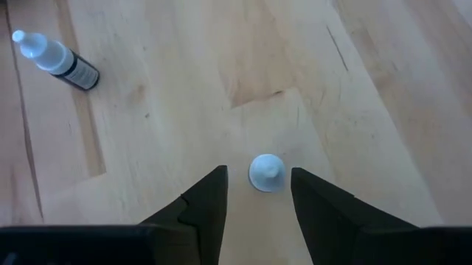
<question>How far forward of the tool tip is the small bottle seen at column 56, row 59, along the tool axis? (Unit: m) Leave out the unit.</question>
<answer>0.037</answer>
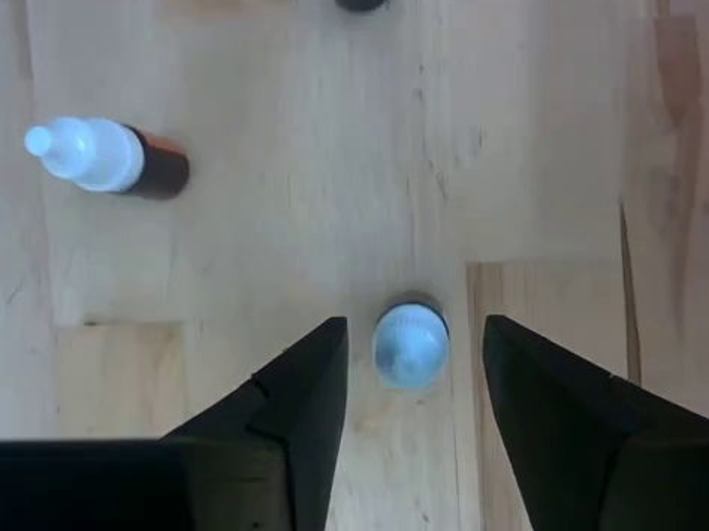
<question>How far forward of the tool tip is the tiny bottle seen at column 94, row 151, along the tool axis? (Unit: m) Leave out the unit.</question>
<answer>0.019</answer>
